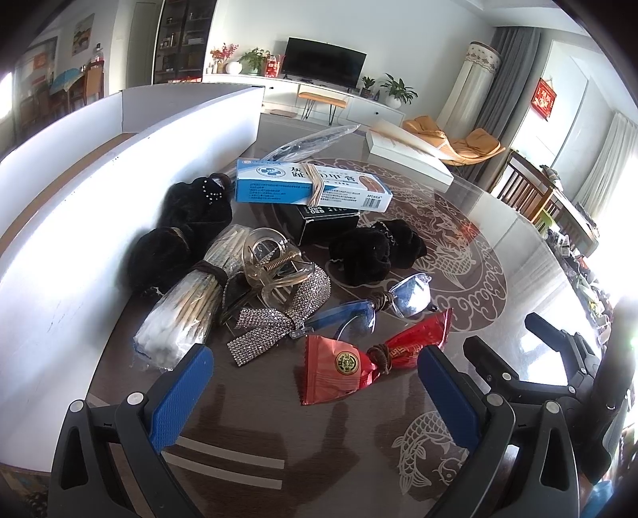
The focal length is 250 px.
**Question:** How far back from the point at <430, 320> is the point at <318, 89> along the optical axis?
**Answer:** Approximately 2022 mm

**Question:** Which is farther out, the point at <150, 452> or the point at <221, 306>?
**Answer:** The point at <221, 306>

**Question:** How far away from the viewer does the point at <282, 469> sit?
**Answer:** Approximately 110 mm

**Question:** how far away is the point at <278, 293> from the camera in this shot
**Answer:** Approximately 148 mm

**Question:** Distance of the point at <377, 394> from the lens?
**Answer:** Approximately 154 mm

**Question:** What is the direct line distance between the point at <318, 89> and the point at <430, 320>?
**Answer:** Approximately 2961 mm

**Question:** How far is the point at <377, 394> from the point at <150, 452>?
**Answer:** Approximately 149 mm

